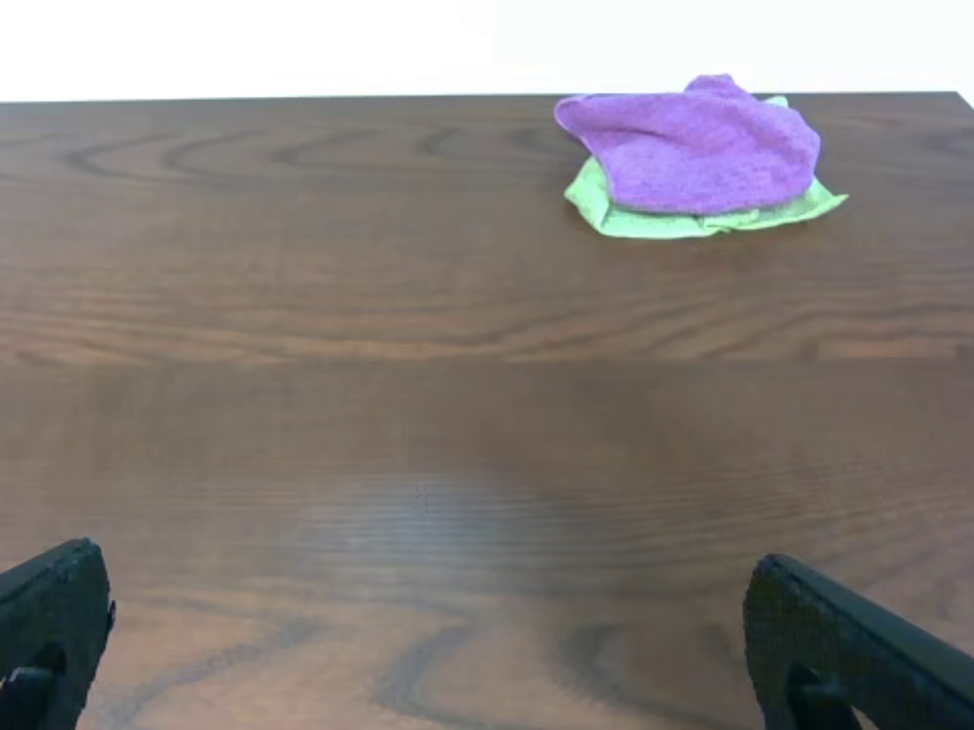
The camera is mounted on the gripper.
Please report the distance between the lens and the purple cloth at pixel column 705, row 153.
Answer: Seen from the camera, the purple cloth at pixel column 705, row 153 lies at a depth of 542 millimeters.
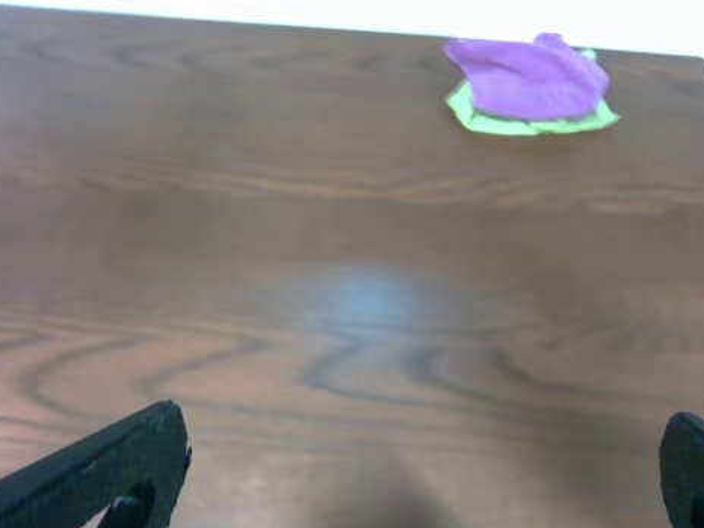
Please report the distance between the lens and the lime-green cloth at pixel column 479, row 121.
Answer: Seen from the camera, the lime-green cloth at pixel column 479, row 121 lies at a depth of 636 millimeters.
